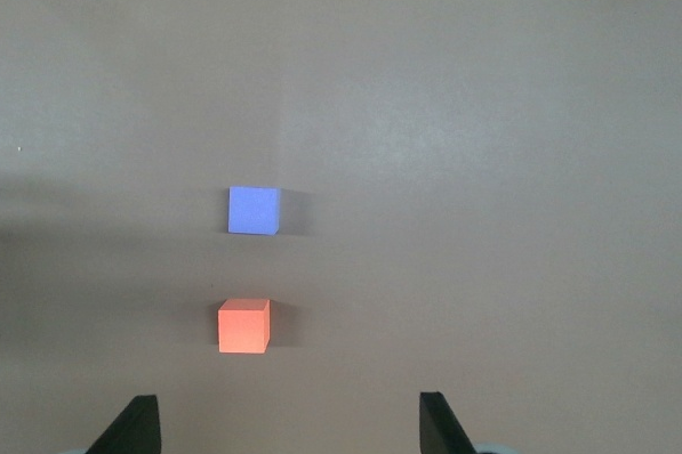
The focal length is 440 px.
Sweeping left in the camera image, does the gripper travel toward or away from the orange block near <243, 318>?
toward
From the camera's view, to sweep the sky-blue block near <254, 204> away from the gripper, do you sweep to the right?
no
